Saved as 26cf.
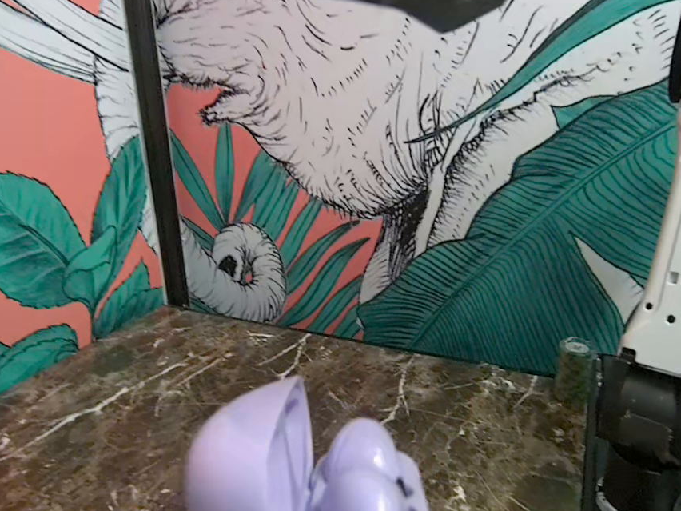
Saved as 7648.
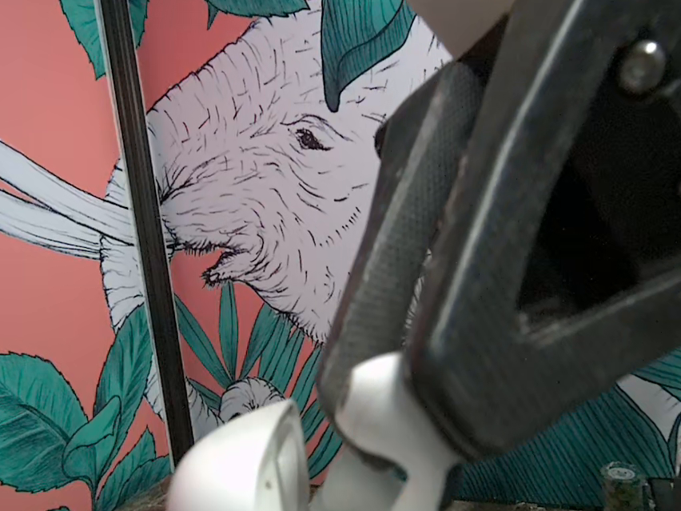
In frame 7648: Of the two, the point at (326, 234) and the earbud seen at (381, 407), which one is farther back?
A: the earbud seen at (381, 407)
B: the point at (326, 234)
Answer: B
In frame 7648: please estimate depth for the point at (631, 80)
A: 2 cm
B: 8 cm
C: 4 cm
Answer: B
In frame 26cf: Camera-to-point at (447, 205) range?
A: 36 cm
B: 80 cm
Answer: B
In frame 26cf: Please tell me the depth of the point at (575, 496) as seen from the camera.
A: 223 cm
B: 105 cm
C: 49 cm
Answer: C
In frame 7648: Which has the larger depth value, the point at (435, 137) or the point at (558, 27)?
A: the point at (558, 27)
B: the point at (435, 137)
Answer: B
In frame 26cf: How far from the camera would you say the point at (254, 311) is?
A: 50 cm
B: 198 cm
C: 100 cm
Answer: C
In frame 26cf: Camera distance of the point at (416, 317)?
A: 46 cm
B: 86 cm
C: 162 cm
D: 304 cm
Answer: B
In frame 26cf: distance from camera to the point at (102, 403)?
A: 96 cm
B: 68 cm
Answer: B
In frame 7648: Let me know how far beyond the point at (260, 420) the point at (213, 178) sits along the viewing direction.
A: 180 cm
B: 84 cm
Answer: B
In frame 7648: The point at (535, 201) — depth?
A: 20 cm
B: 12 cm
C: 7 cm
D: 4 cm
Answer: C
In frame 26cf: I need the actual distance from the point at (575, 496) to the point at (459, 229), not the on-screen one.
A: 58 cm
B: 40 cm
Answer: B
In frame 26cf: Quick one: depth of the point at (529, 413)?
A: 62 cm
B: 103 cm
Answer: A
